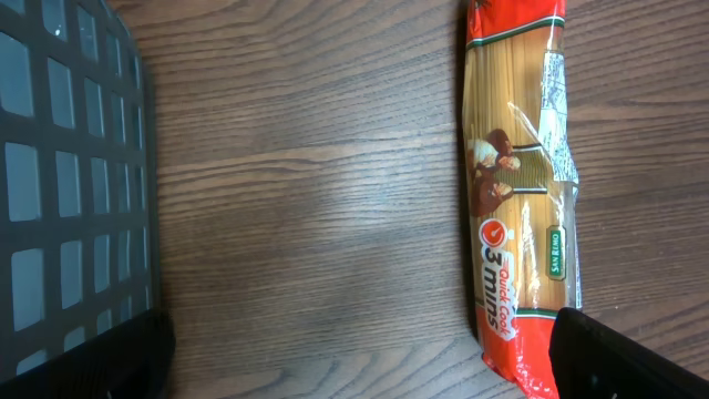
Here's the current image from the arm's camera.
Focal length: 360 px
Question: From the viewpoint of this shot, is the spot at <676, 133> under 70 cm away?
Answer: Yes

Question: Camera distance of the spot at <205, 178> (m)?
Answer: 0.262 m

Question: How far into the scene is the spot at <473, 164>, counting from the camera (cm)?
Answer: 25.0 cm

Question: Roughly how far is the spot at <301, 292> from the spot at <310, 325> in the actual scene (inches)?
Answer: 1.0 in

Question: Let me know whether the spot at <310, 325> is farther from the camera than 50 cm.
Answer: No

